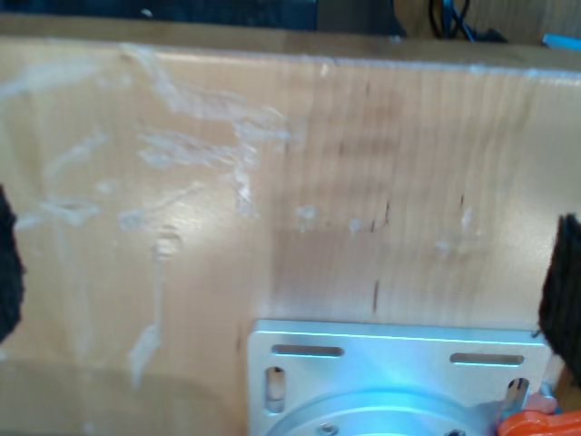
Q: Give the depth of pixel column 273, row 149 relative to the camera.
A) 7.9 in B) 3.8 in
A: A)
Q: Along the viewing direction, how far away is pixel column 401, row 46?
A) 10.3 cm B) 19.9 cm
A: B)
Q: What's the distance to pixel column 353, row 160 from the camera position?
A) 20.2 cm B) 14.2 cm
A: A)
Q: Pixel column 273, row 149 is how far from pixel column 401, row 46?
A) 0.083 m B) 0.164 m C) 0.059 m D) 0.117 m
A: C)
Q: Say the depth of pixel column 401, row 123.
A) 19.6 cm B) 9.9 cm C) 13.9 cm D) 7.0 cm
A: A)
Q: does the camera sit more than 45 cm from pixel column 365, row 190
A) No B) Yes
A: A)
